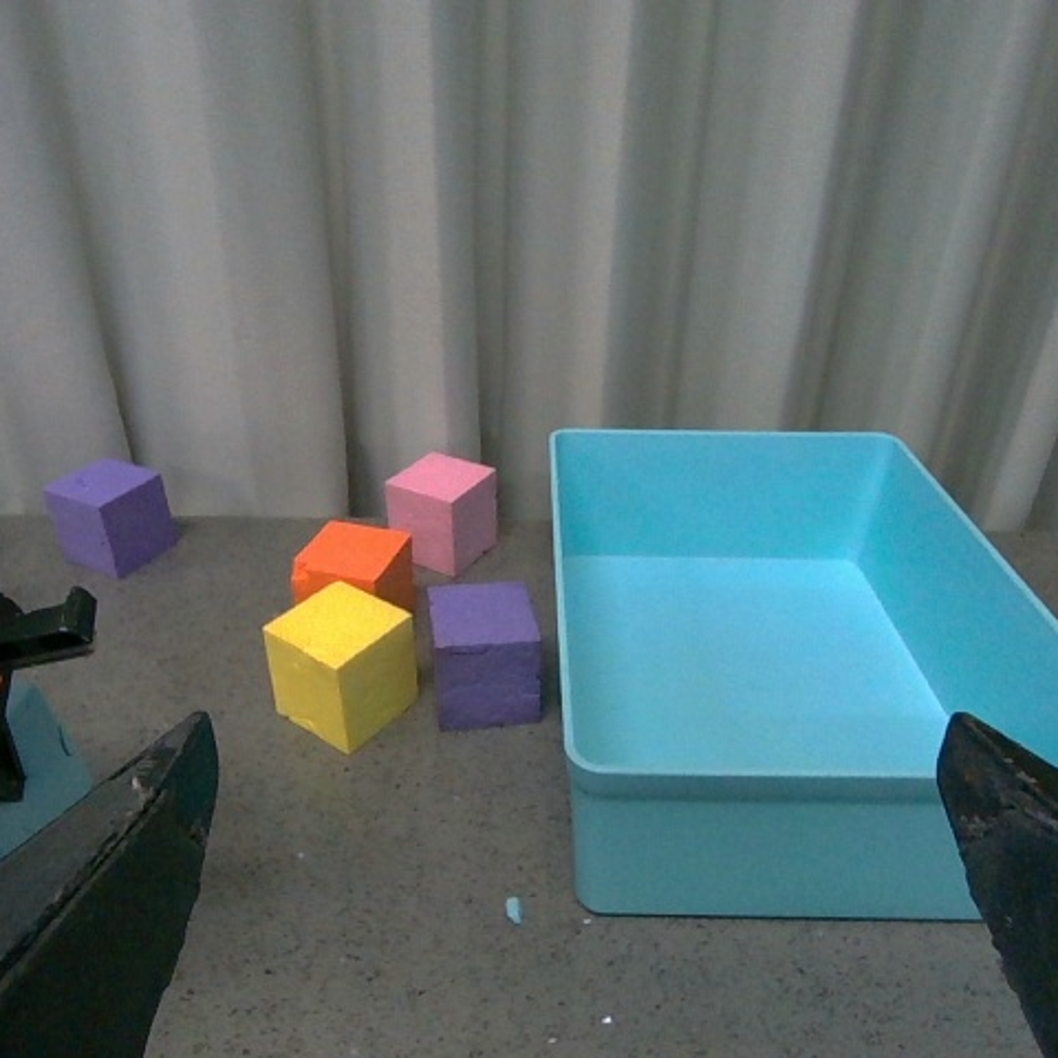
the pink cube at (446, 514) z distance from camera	62.7 cm
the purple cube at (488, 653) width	5.9 cm
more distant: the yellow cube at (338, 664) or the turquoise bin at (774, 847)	the yellow cube
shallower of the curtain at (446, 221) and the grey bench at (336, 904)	the grey bench
